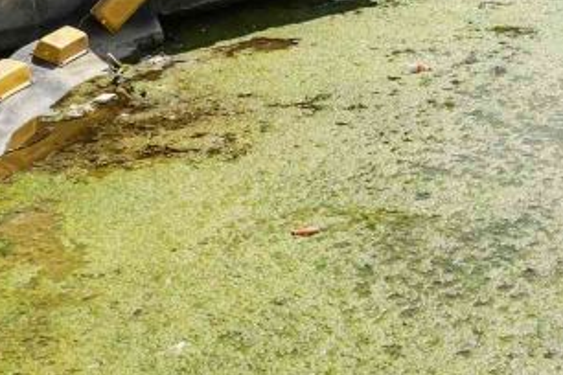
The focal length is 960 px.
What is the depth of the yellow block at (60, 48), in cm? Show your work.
Edges: (34, 61), (85, 32)
Actual size: about 37.4 cm
Apparent size = sqrt((85 - 34)^2 + (61 - 32)^2) = 59 px
Distance from the camera = focal length * actual size / apparent size = 960 * 37.4 / 59 = 608.5 cm
